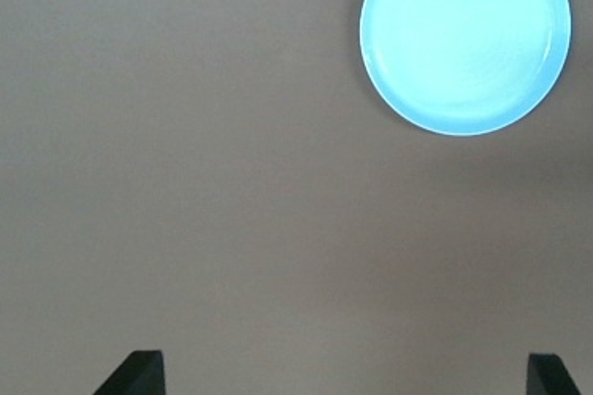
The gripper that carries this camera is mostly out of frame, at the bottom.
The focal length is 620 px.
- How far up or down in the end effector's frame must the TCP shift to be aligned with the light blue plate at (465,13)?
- Up: 0.155 m
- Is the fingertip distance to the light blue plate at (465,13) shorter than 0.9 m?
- Yes
